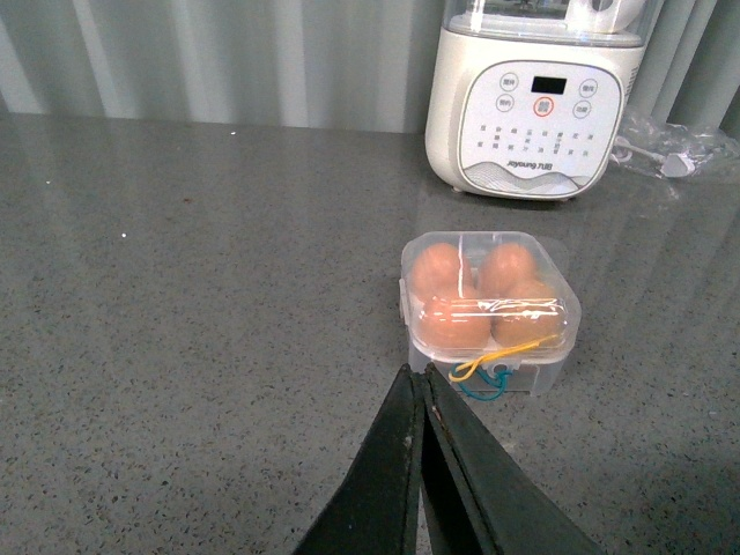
Is the spot at column 229, row 30 nearer the camera than the spot at column 221, row 408, or is it the reverse? Answer: Pretty sure it's the spot at column 221, row 408.
what depth is the spot at column 109, row 138 at Answer: Estimated at 0.660 meters.
Estimate depth: the spot at column 439, row 125. Answer: Around 0.507 meters.
Depth to the spot at column 478, row 300, please. Answer: The spot at column 478, row 300 sits about 0.261 meters away.
Depth to the spot at column 384, row 145, please. Answer: Estimated at 0.690 meters.
the depth at the spot at column 541, row 131? Answer: I'd estimate 0.459 meters.
